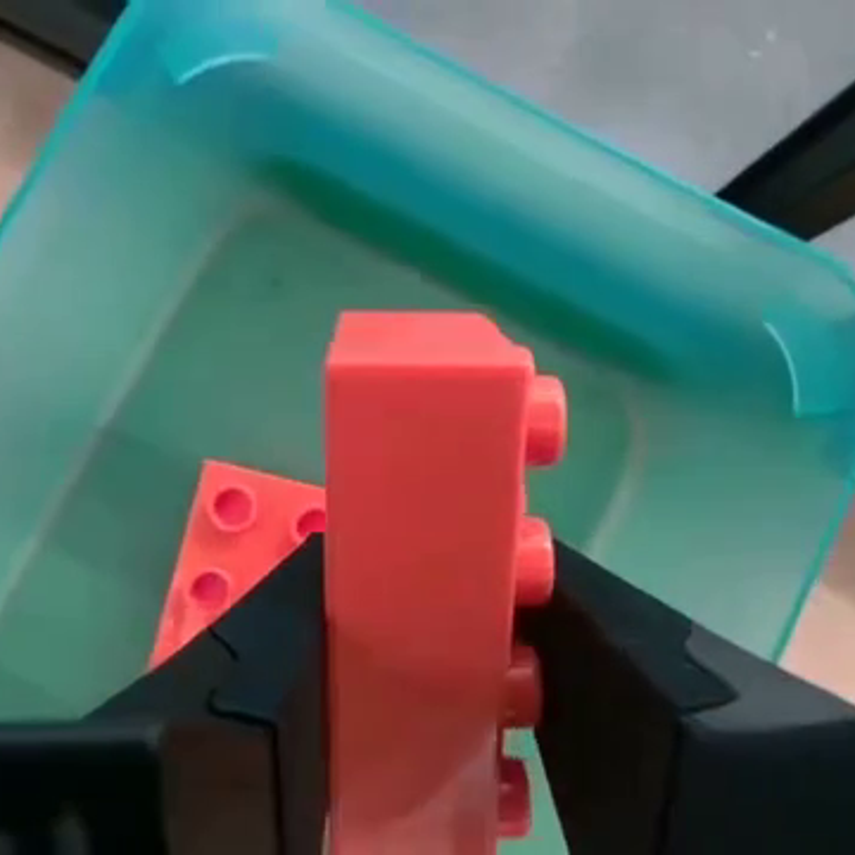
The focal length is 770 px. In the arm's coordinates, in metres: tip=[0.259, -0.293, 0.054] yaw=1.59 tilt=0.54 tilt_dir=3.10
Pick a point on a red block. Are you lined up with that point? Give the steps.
Red block: pixel (442, 407)
Going straight down, the gripper lands at: (431, 560)
Gap right in the image ≈ -0.004 m
Gap up in the image ≈ 0.014 m
Image right, in the arm's axes = (cos(yaw), sin(yaw)) = (cos(1.59), sin(1.59)) = (-0.019, 1.000)
Image up, in the arm's axes = (-sin(yaw), cos(yaw)) = (-1.000, -0.019)
Move = gap right × image right + gap up × image up = -0.004 × (-0.019, 1.000) + 0.014 × (-1.000, -0.019) = (-0.014, -0.004) m
Target = tip + move = (0.259, -0.293) + (-0.014, -0.004) = (0.245, -0.297) m
Distance to move = √((-0.014)² + (-0.004)²) = 0.015 m
Lined up (within 0.02 m)? 0.015 < 0.02, so yes
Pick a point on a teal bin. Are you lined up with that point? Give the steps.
Teal bin: pixel (288, 176)
Going straight down, the gripper lands at: (431, 560)
Gap right in the image ≈ -0.024 m
Gap up in the image ≈ 0.083 m
Image right, in the arm's axes = (cos(yaw), sin(yaw)) = (cos(1.59), sin(1.59)) = (-0.019, 1.000)
Image up, in the arm's axes = (-sin(yaw), cos(yaw)) = (-1.000, -0.019)
Move = gap right × image right + gap up × image up = -0.024 × (-0.019, 1.000) + 0.083 × (-1.000, -0.019) = (-0.083, -0.026) m
Target = tip + move = (0.259, -0.293) + (-0.083, -0.026) = (0.176, -0.319) m
Distance to move = √((-0.083)² + (-0.026)²) = 0.087 m
Lined up (within 0.02 m)? 0.087 ≥ 0.02, so no
